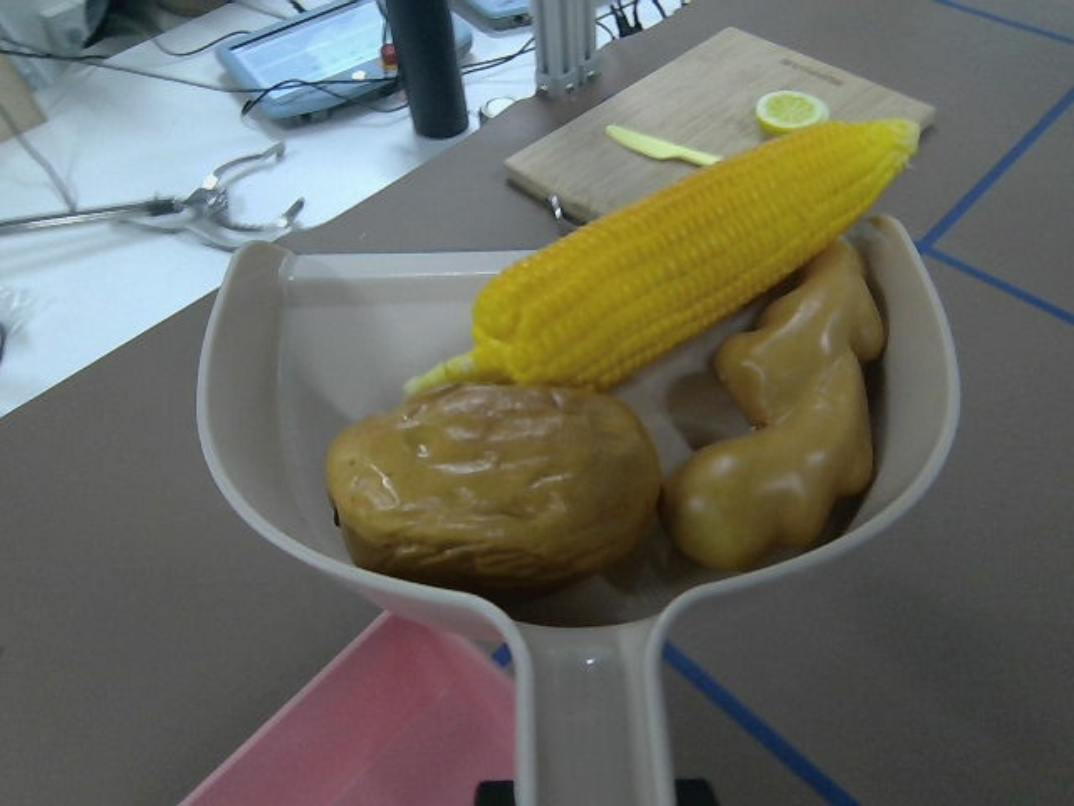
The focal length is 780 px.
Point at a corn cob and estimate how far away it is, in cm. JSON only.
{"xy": [601, 301], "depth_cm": 20.8}
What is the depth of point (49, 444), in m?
0.552
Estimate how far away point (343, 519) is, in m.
0.188
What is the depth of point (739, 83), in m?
0.730
